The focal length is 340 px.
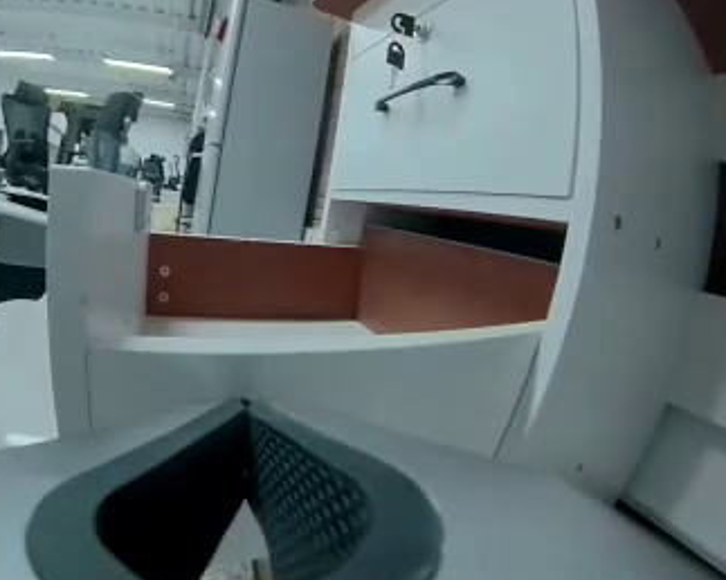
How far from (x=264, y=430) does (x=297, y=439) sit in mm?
16

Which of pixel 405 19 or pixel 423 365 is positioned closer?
pixel 423 365

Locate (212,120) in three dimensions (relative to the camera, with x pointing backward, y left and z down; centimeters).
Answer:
(-141.6, 70.8, -84.2)

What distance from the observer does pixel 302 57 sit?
58.29 inches

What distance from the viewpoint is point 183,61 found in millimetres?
3497

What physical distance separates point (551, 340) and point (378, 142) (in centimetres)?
24.8

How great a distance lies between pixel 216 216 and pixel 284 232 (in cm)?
36.7

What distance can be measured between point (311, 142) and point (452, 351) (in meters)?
1.700

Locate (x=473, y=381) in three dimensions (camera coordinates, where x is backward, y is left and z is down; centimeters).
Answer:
(-17.3, -5.5, 4.4)

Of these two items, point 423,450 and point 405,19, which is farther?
point 405,19

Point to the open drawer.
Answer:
(313, 286)

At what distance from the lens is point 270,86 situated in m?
1.442

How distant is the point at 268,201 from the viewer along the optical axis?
161.2 cm

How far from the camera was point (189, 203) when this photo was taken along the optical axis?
2.358 m

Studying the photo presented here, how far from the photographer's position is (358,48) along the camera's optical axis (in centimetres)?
37.3

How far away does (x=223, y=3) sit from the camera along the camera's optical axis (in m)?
2.648

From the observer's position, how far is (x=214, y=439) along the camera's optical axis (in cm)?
8.9

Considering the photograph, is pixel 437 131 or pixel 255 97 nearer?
pixel 437 131
